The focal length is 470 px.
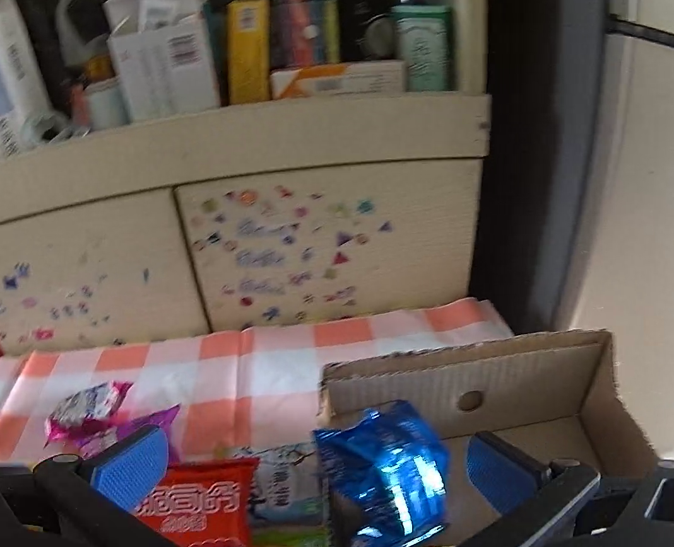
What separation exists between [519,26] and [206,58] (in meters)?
0.302

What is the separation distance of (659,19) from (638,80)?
50mm

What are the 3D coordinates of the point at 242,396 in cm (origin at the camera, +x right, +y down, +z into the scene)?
(-7.7, 9.9, 36.5)

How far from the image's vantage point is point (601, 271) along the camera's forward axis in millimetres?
343

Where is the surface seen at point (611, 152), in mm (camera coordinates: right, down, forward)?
(196, -91, 288)

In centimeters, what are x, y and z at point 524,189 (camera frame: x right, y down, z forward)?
(19.6, -9.1, 46.1)

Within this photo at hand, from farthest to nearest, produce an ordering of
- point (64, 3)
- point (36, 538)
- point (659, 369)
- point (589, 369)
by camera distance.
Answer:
point (659, 369) > point (64, 3) > point (589, 369) > point (36, 538)

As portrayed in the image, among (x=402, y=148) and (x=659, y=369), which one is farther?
(x=659, y=369)

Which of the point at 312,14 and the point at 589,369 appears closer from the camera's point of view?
the point at 589,369

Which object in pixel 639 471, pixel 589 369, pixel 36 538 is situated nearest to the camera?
pixel 36 538

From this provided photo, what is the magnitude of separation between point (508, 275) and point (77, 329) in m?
0.472

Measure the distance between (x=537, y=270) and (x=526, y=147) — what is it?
0.425 feet

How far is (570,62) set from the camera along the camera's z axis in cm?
33.9

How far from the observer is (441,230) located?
0.422m

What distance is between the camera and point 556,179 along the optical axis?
0.404 meters

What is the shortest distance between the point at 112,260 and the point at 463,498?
0.351m

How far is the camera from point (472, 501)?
0.260 metres

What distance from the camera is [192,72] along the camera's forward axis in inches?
12.73

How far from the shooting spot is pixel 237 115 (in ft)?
1.131

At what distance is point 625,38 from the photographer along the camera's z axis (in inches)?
9.53

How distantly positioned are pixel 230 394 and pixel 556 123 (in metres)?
0.376

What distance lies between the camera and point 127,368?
406 millimetres

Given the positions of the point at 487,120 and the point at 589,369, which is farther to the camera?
the point at 487,120
